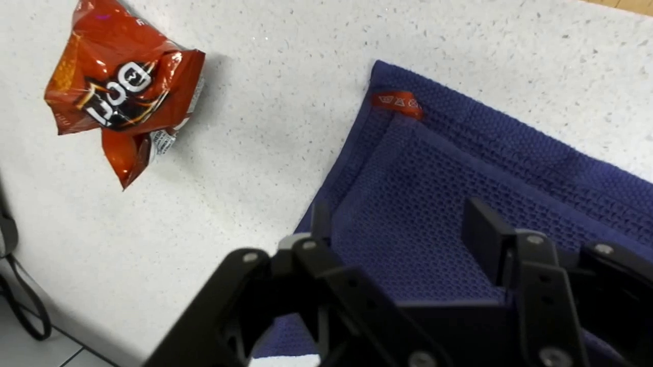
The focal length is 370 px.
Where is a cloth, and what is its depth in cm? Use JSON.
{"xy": [413, 164], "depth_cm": 25.4}
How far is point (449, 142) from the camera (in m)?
0.240
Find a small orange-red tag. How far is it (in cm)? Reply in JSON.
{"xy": [393, 100], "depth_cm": 23.2}
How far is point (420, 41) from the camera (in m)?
0.224
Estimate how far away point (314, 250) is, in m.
0.117
